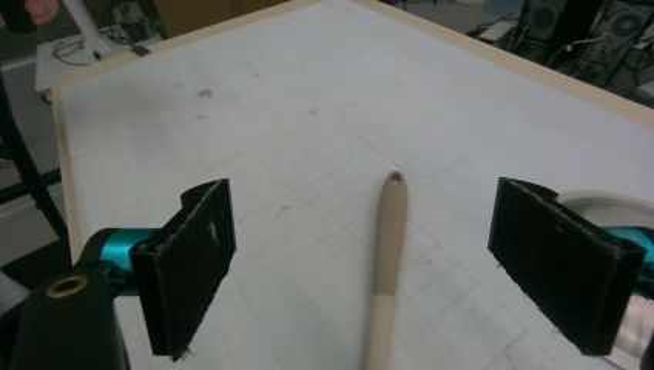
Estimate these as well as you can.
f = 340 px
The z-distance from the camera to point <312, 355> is 213mm.
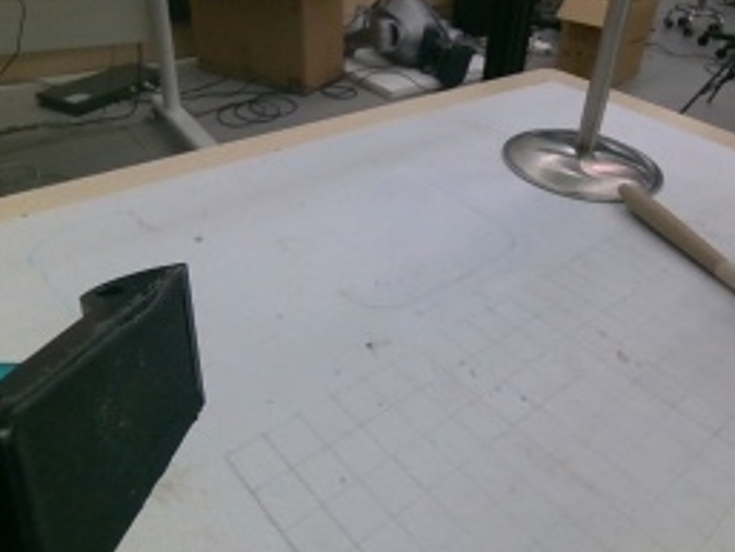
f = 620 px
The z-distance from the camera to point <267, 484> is 281mm.
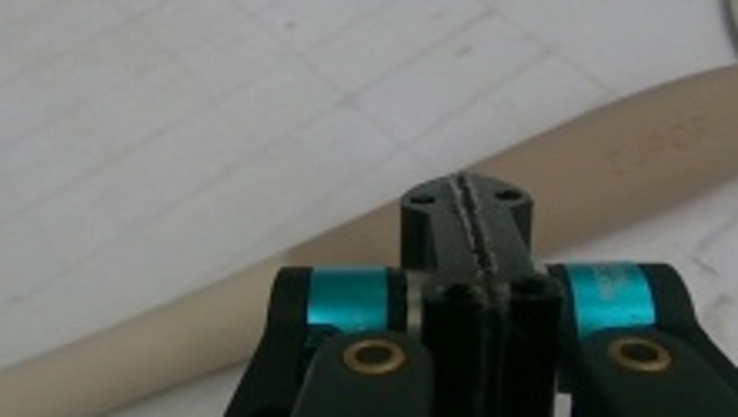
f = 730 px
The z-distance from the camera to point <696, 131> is 142mm.
